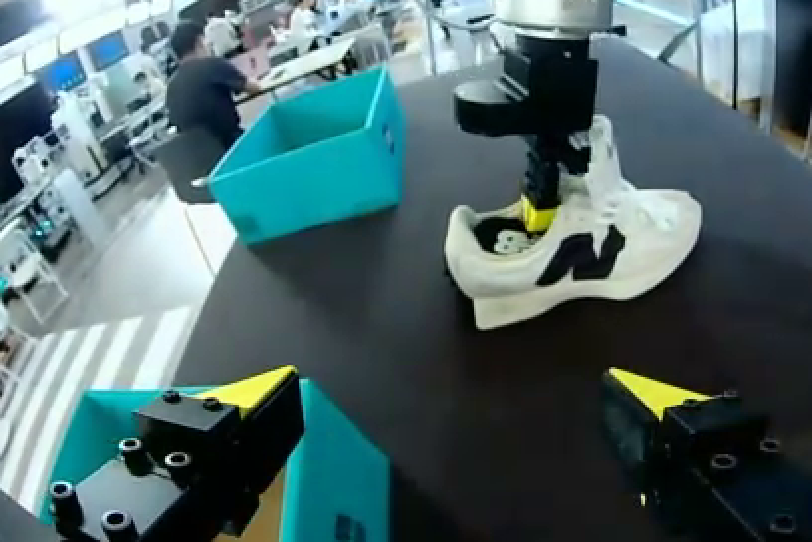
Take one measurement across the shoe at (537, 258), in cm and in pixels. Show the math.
True size ≈ 21.1 cm
Edge pixels: (472, 301), (644, 189)
Apparent size = √((644 - 472)² + (301 - 189)²) = 205 px
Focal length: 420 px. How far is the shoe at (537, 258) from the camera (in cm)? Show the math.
Distance = focal length · true size / apparent size = 420 · 21.1 / 205 = 43.2 cm
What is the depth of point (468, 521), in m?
0.27
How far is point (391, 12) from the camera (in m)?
3.71
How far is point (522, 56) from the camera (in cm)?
31.4
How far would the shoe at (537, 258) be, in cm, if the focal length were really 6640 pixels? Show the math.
Distance = focal length · true size / apparent size = 6640 · 21.1 / 205 = 683.4 cm
